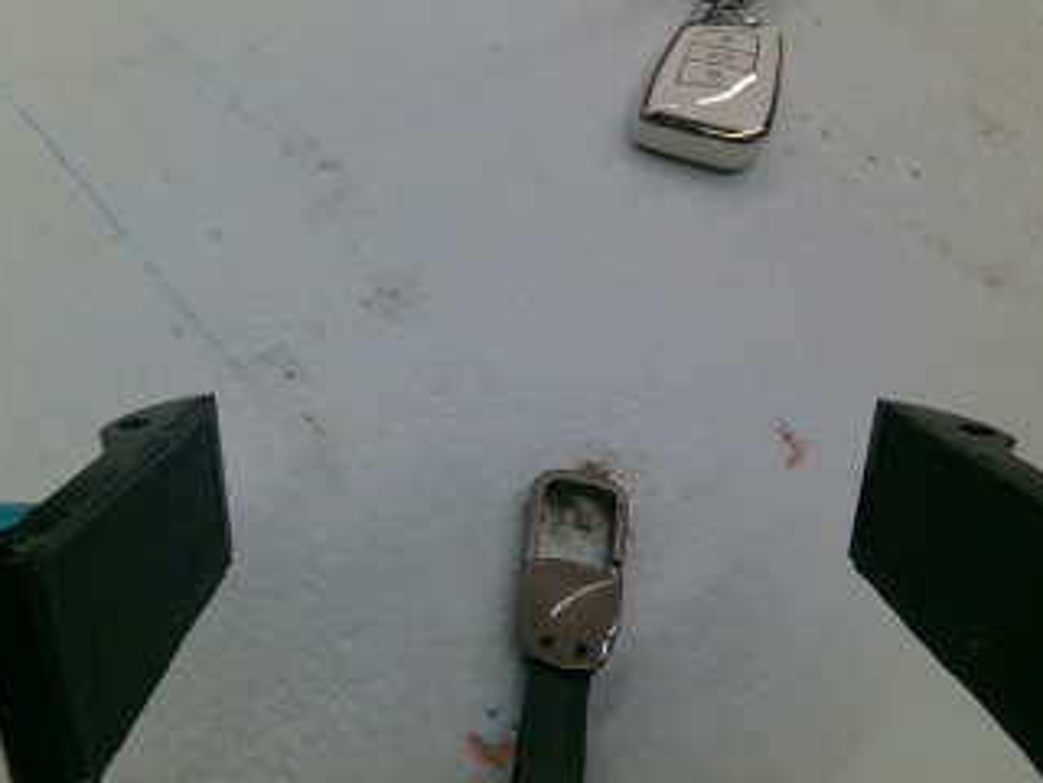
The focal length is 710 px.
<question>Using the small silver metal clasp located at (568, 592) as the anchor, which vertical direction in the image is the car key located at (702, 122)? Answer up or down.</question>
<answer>up</answer>
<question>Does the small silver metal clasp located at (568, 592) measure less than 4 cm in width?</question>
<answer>Yes</answer>
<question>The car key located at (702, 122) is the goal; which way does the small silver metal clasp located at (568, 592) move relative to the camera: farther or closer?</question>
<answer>farther</answer>
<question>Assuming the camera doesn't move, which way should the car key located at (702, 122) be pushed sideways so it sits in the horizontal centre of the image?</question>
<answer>left</answer>
